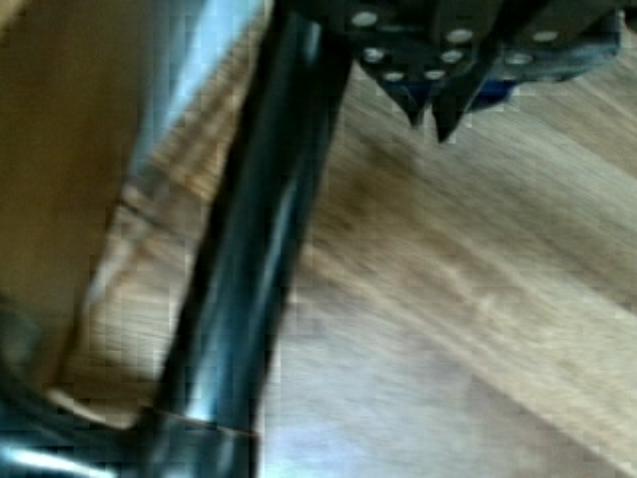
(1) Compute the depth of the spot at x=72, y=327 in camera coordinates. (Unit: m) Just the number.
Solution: 0.188
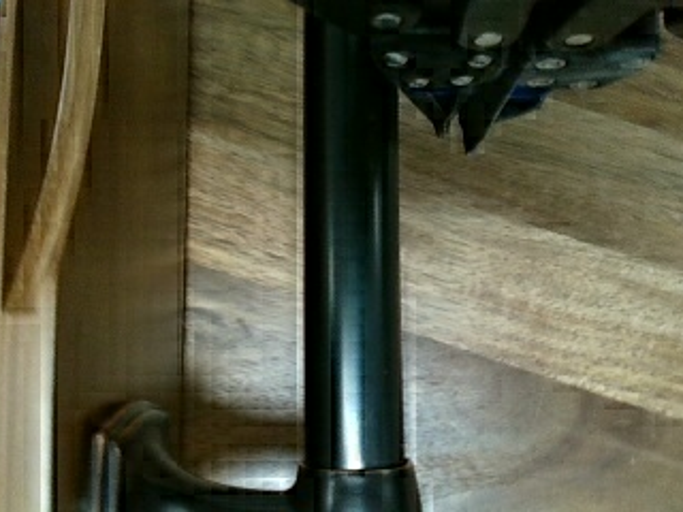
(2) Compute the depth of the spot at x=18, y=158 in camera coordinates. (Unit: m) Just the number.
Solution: 0.110
